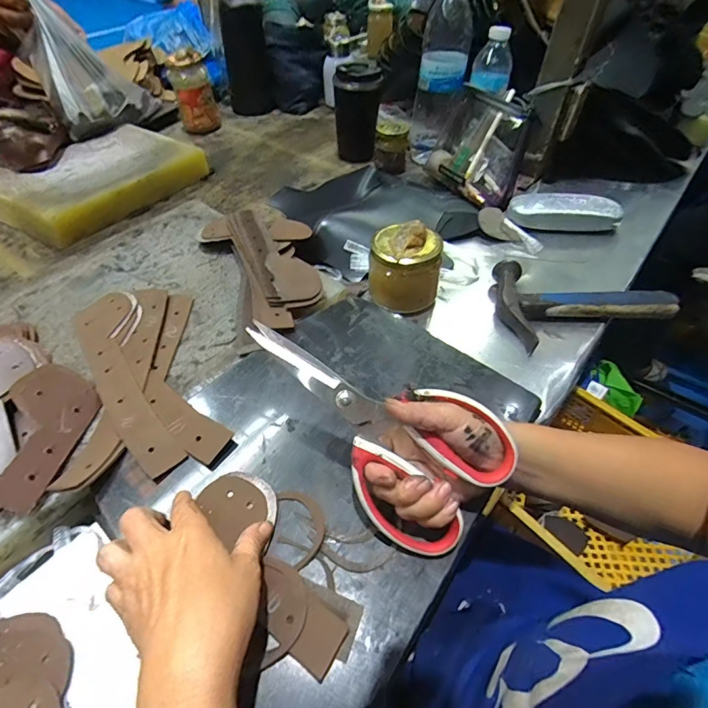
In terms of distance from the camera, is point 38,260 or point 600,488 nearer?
point 600,488

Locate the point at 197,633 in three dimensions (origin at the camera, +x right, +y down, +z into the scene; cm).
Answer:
(-7.8, 14.0, 21.7)

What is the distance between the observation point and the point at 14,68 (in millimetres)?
867

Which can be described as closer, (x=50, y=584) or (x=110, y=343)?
(x=50, y=584)

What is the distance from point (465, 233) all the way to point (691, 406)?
1.03 meters

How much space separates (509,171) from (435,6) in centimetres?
28.3

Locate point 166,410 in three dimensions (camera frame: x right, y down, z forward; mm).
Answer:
(-168, 50, 388)

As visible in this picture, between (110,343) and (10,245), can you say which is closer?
(110,343)

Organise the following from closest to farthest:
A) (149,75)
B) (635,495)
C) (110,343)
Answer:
(635,495)
(110,343)
(149,75)

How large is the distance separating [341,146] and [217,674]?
0.82m

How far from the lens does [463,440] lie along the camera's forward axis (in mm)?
306

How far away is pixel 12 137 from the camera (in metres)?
0.67

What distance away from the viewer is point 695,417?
127.2 centimetres

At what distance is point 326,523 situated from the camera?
0.33 metres

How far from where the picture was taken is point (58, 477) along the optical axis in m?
0.34

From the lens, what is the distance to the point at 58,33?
2.364 feet

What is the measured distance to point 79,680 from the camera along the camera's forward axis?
0.30 meters

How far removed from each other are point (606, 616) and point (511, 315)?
1.091 ft

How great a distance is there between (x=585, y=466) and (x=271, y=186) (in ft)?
2.16

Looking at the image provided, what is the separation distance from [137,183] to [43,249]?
17.1 centimetres

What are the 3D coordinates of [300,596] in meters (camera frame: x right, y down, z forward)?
(-0.036, 0.164, 0.293)

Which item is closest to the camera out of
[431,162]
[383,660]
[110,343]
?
[383,660]

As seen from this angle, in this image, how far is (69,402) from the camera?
0.39 metres
